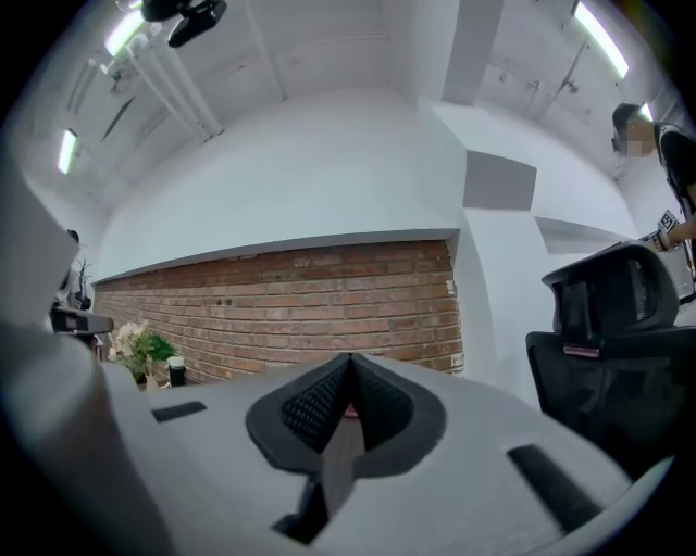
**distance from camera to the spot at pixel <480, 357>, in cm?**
45.2 cm.

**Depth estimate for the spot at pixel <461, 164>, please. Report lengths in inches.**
18.4 in.

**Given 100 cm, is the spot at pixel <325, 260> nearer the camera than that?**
Yes.

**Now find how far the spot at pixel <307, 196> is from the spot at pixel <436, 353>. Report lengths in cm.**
86.2 cm.

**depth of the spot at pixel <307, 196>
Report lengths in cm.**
67.8 cm.

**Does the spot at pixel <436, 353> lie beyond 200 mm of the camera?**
Yes.

